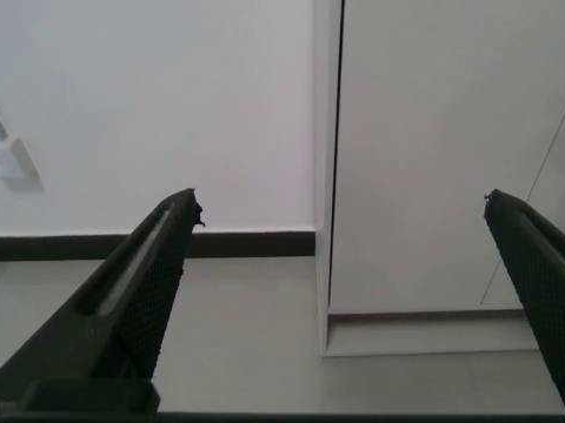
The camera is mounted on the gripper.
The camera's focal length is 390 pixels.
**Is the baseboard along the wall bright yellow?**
No, the baseboard is black or very dark.

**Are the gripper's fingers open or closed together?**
The gripper's fingers are open, with a wide gap between them.

**Pixel [288, 314] further away than pixel [432, 135]? Return JSON.**
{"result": true}

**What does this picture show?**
Two dark gripper fingers frame a view of a pale floor, a white wall with a dark baseboard, and a light-coloured cabinet on the right.

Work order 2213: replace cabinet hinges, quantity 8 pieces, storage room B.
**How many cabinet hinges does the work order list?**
The work order lists 8 pieces.

